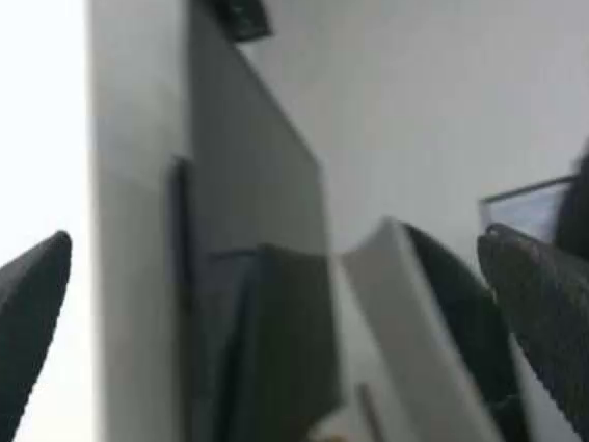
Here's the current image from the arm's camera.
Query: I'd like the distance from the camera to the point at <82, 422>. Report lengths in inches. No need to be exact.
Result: 30 in
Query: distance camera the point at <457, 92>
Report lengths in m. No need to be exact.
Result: 2.87 m
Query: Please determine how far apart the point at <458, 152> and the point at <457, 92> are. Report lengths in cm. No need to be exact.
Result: 26 cm
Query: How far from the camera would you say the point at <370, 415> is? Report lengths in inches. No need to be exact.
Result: 103 in
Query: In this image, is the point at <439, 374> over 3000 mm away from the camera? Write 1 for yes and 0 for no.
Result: 0
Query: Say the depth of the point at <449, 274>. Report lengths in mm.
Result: 1601 mm
